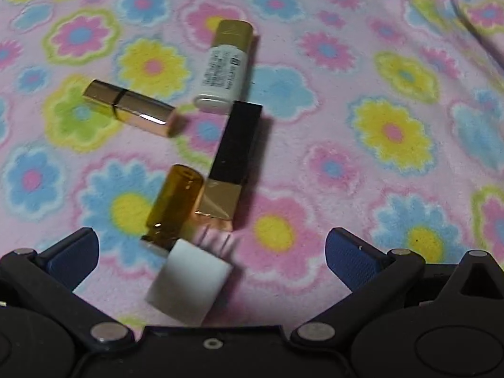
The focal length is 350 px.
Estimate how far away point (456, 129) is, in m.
0.23
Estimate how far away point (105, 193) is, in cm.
21.3
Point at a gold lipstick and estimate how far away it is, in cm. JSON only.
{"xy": [130, 113], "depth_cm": 22.6}
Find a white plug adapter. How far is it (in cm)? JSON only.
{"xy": [189, 286], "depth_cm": 16.7}
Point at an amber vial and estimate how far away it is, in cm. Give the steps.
Pixel: (172, 204)
Endpoints: (155, 245), (192, 168)
Size in the image = √((192 − 155)² + (245 − 168)²) = 85 px
Physical size ≈ 4.8 cm
Depth = focal length × physical size ÷ size in the image = 350 × 4.8 ÷ 85 = 19.8 cm
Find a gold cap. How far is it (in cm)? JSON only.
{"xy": [234, 33], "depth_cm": 25.9}
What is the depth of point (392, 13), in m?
0.30
